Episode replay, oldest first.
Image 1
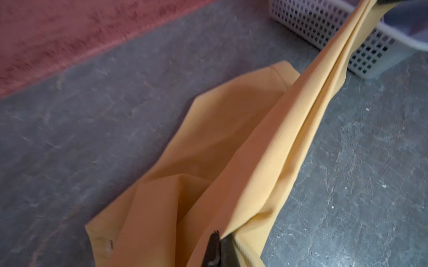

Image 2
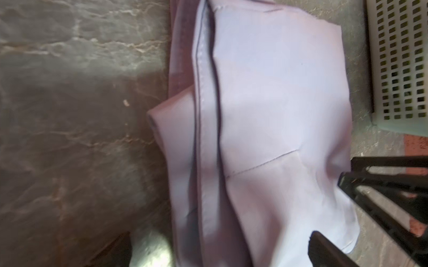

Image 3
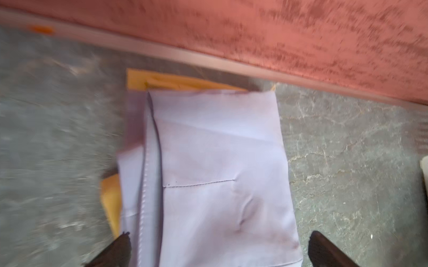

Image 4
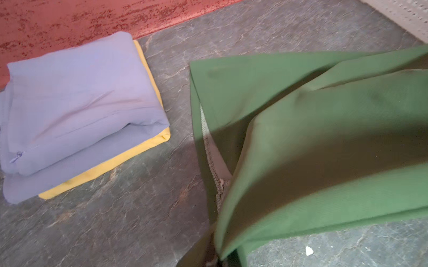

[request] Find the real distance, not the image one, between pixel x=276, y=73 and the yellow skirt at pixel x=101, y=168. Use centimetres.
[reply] 30.6 cm
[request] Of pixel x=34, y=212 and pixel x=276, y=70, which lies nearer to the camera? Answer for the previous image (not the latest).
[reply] pixel x=34, y=212
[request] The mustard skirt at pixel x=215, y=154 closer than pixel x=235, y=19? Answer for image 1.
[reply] yes
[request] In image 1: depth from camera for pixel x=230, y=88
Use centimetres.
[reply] 33.1 cm
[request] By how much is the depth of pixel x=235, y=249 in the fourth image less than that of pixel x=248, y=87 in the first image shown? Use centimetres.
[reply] 25.3 cm
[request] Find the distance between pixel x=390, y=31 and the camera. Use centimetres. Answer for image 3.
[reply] 24.5 cm
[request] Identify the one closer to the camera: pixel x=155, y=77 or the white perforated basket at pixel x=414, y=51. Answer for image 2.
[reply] pixel x=155, y=77
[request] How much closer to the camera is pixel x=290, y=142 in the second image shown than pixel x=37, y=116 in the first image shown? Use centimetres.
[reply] 17.9 cm
